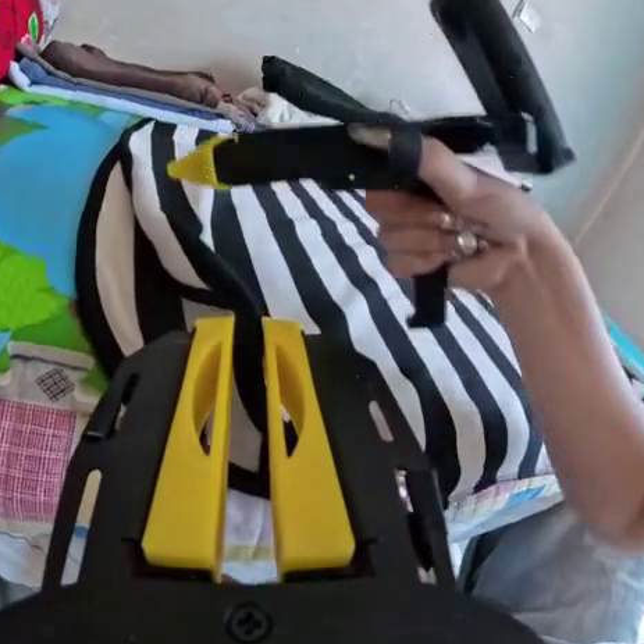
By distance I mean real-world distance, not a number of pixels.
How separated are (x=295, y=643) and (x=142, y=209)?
0.411 metres

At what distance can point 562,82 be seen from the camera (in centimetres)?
150.2

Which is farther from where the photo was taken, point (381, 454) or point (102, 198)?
point (102, 198)

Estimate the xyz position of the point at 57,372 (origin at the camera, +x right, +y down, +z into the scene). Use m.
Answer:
(-0.178, 0.036, 0.224)

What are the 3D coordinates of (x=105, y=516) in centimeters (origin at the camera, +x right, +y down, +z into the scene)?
(-3.8, 3.6, 5.9)

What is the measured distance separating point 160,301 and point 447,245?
0.218m

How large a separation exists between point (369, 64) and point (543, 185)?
126.8cm

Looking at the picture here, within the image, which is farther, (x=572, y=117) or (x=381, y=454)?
(x=572, y=117)

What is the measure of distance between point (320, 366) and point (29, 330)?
223 mm

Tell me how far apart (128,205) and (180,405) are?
0.370m

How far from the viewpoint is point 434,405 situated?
372mm

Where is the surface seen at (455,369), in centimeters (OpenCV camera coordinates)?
(15.1, 5.3, 43.1)

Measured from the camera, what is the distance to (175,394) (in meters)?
0.087

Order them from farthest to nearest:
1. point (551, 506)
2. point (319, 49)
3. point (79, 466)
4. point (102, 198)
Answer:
1. point (319, 49)
2. point (551, 506)
3. point (102, 198)
4. point (79, 466)

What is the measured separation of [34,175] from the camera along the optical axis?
0.334 metres

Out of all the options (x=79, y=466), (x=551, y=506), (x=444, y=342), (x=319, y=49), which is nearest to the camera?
(x=79, y=466)

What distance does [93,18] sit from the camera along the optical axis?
84.2 centimetres

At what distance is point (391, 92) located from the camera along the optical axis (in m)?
1.342

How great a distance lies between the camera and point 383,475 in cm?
7.6

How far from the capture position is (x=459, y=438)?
36.5 centimetres

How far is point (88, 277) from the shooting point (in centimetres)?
26.6

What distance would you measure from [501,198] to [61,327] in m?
0.282
